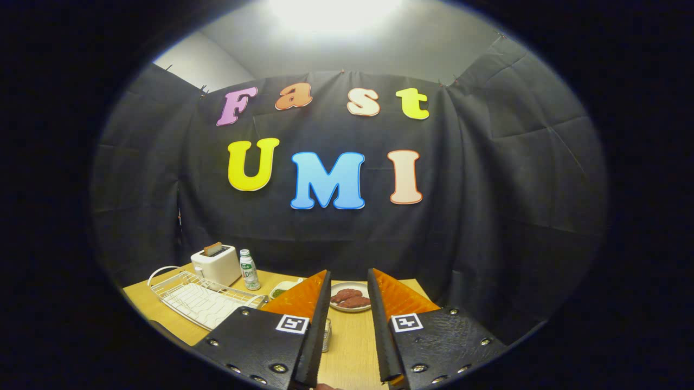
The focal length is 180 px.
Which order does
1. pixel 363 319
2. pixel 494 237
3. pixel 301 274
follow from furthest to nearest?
pixel 301 274, pixel 494 237, pixel 363 319

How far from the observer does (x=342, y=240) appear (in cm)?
84.0

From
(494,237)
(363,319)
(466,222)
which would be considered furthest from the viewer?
(466,222)

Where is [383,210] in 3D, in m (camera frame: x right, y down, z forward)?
(0.150, 0.046, 0.849)

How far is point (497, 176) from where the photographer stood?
23.64 inches

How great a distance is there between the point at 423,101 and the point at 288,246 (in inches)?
47.45

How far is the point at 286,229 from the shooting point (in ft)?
2.679

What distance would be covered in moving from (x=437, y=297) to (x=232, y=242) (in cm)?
123.1

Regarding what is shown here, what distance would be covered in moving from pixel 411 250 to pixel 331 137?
77.6 cm

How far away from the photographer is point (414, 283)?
2.255 ft

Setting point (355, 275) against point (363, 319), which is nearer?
point (363, 319)

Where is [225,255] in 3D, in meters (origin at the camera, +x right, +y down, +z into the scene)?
(-0.498, 0.242, 0.534)

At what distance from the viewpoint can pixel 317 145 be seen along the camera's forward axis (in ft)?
2.685

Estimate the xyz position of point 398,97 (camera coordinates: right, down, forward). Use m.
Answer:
(0.270, -0.701, 0.846)

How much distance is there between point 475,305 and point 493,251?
340 millimetres

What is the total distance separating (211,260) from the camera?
450mm

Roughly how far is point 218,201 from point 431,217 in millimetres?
1147

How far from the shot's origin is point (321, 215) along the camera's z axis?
2.720 ft

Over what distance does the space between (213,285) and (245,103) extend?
3.633 ft

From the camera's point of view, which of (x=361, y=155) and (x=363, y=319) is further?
(x=361, y=155)

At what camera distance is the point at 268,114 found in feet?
2.603

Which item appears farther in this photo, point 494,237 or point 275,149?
point 275,149

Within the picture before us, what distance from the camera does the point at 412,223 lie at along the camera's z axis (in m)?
0.851
